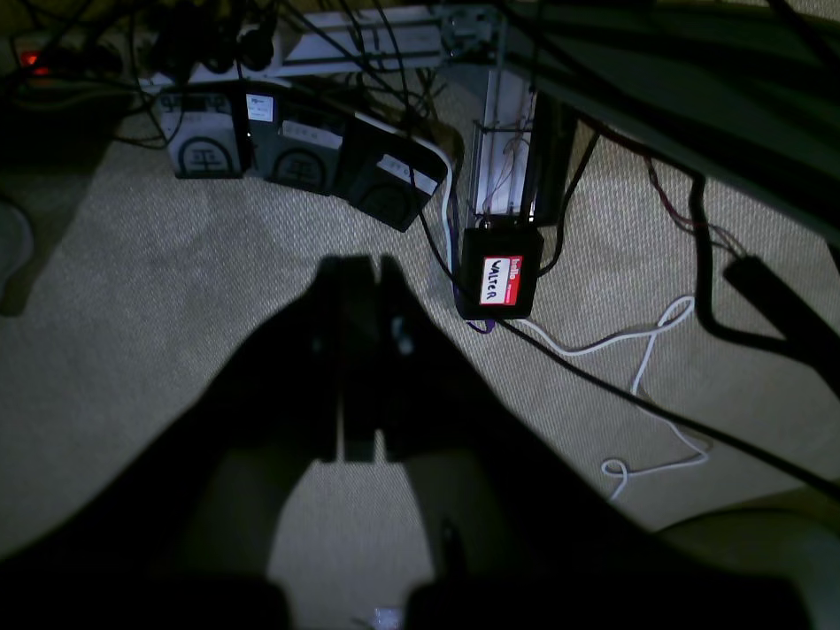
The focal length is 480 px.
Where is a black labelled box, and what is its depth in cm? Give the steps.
Pixel: (499, 280)
Edge pixels: (498, 318), (500, 226)
Size in pixels = √((500 − 498)² + (318 − 226)²) = 92 px
Actual size ≈ 12.4 cm
Distance from the camera = focal length × actual size ÷ size in pixels = 480 × 12.4 ÷ 92 = 64.7 cm
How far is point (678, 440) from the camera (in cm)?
89.4
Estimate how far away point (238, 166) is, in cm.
60.8
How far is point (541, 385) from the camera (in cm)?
85.2
